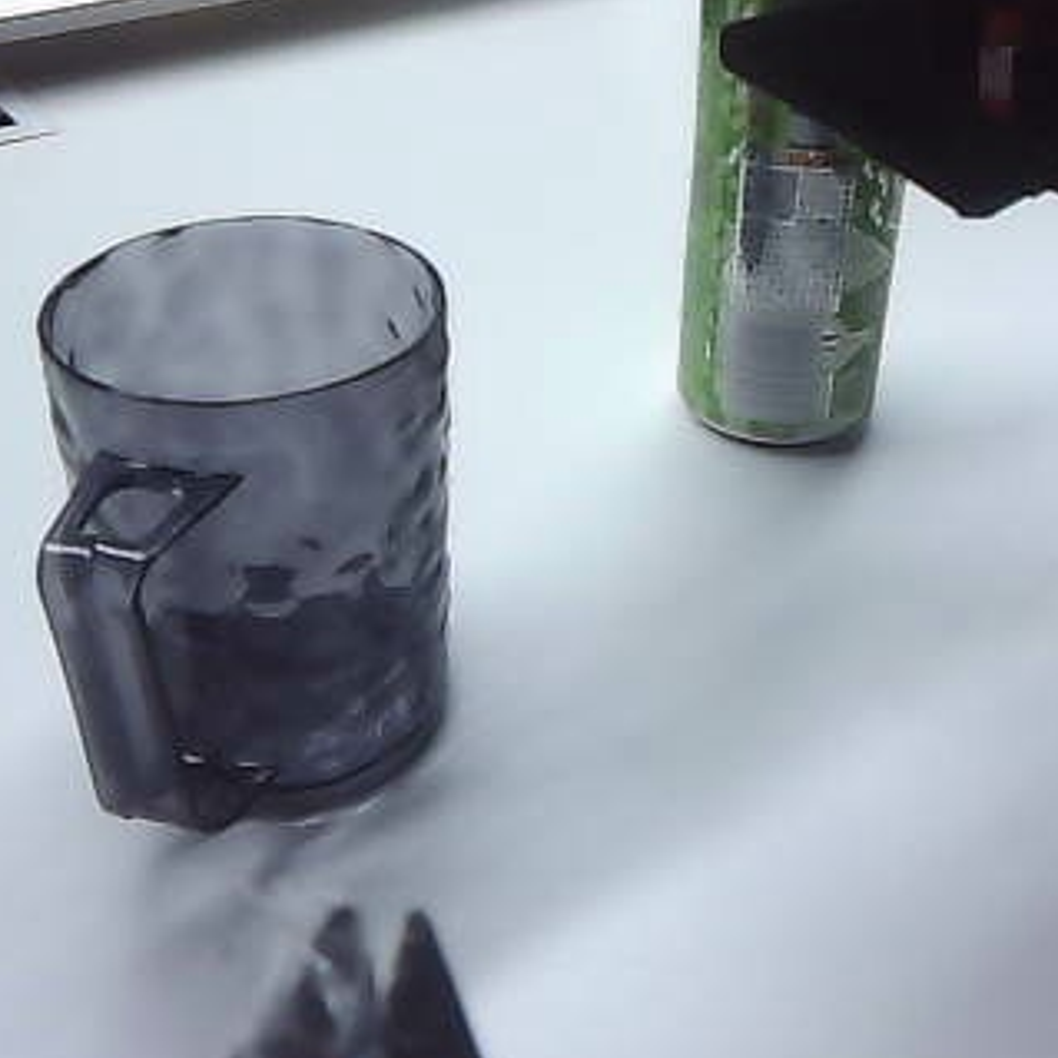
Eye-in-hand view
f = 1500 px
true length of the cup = 12cm
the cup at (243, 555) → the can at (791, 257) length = 17cm
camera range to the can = 37cm
